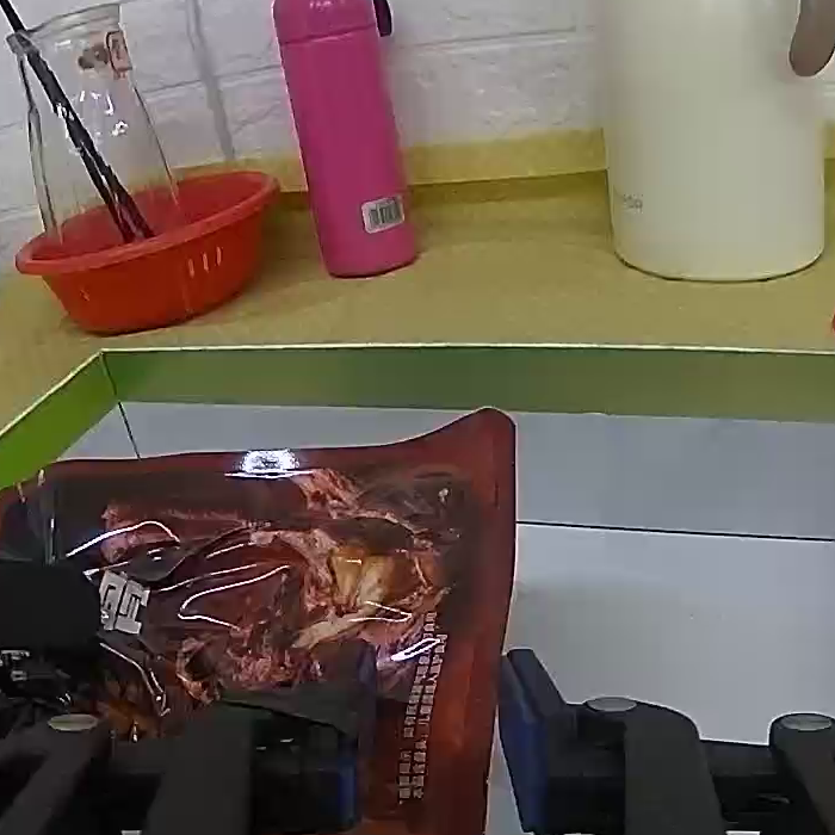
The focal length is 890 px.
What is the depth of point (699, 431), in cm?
26.0
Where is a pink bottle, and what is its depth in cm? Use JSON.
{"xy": [329, 11], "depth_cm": 48.2}
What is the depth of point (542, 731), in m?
0.099
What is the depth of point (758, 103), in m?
0.420
